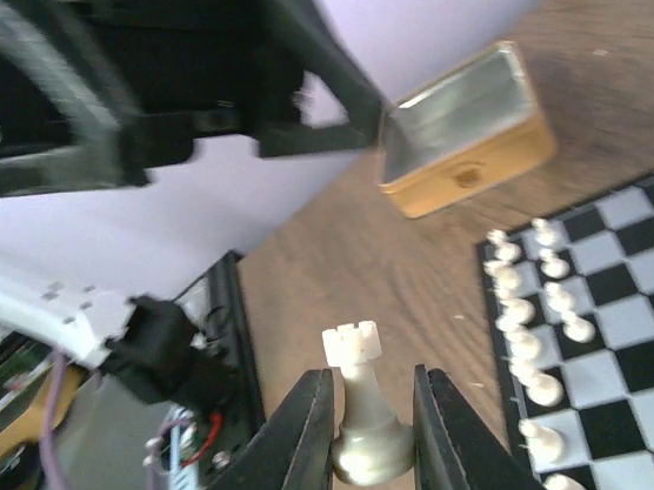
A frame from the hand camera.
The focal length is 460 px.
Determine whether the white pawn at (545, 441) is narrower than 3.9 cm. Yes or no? yes
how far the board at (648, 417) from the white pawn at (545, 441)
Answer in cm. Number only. 5.8
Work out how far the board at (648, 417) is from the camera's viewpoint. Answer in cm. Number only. 25.5
